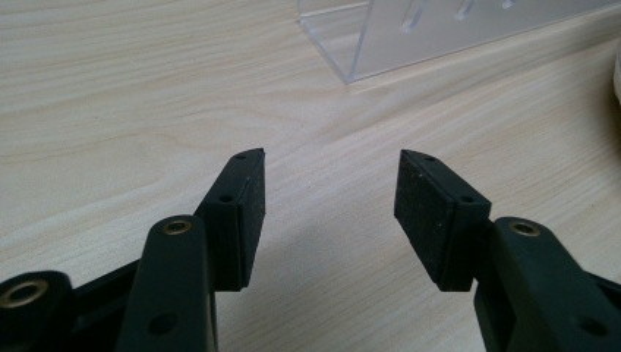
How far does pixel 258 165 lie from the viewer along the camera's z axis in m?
0.094

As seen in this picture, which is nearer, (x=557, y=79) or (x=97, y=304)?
(x=97, y=304)

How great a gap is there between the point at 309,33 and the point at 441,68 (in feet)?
0.289

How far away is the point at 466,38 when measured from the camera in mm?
206

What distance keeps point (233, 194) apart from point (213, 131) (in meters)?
0.088

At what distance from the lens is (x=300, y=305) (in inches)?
4.65

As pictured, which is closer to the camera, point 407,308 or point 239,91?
point 407,308

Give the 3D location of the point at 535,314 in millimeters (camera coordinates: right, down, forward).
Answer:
(36, 22, 51)

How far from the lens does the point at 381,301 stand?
122 millimetres

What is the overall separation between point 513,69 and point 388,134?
11.6 centimetres

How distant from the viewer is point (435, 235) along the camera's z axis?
0.081m

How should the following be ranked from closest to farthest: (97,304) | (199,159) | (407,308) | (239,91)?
1. (97,304)
2. (407,308)
3. (199,159)
4. (239,91)

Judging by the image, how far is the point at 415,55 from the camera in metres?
0.194

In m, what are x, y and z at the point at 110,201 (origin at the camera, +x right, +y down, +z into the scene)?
(-0.083, 0.010, 0.130)

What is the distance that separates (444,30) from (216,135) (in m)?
0.146

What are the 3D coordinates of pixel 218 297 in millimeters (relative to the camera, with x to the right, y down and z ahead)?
(-34, 44, 116)

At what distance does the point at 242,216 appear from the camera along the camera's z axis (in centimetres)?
7.5

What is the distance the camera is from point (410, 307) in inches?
4.80

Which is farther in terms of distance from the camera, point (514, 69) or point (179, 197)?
point (514, 69)

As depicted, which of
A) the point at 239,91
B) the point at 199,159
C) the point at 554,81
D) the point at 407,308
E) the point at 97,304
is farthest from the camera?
the point at 554,81

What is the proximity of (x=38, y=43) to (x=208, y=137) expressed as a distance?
115 mm

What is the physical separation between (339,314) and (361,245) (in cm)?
2.9

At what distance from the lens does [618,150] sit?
0.184m
